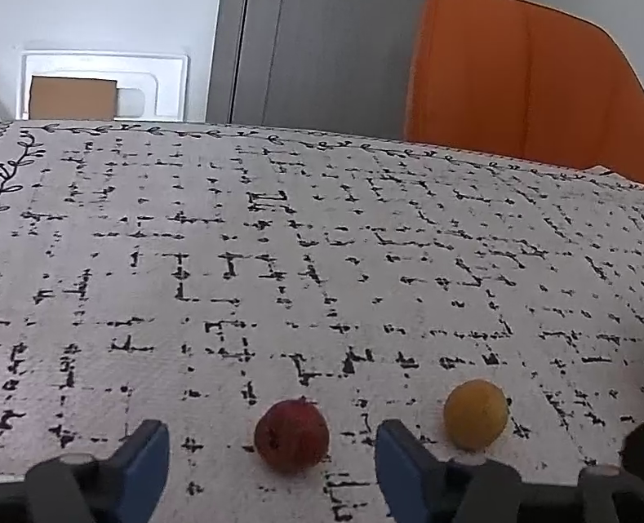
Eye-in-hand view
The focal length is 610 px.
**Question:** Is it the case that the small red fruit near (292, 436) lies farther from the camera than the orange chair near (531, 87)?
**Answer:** No.

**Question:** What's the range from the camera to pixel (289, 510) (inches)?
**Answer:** Approximately 7.1 inches.

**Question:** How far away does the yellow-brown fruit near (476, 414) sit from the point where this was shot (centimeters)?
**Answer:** Approximately 21.1 centimeters.

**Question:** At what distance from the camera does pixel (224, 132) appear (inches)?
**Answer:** Approximately 18.3 inches.

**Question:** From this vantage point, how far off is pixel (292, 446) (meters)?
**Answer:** Approximately 0.186 meters.

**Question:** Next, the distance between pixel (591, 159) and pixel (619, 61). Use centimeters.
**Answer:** Approximately 17.3 centimeters.

